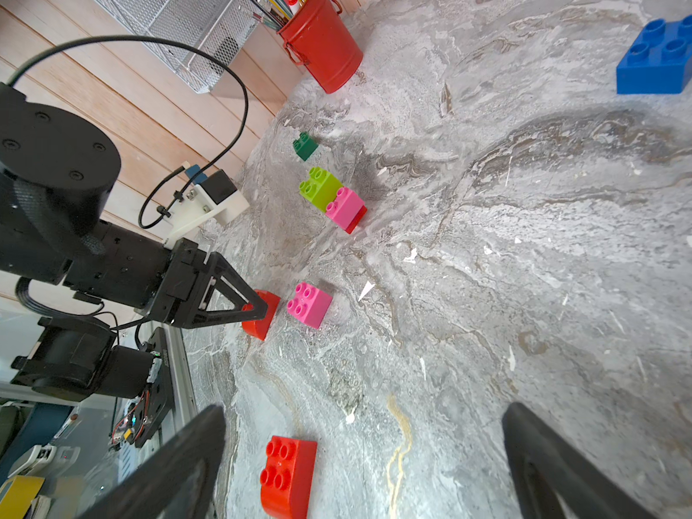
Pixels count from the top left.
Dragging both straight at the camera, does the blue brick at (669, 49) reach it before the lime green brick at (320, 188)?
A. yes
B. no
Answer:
A.
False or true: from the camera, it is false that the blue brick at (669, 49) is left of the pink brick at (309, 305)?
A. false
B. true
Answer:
B.
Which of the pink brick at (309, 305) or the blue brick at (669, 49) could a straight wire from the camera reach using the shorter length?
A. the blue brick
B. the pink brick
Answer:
A.
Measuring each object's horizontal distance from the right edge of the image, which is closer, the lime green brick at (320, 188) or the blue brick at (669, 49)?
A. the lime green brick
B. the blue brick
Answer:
B.
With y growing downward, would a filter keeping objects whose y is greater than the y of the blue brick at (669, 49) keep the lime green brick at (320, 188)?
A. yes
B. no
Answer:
A.
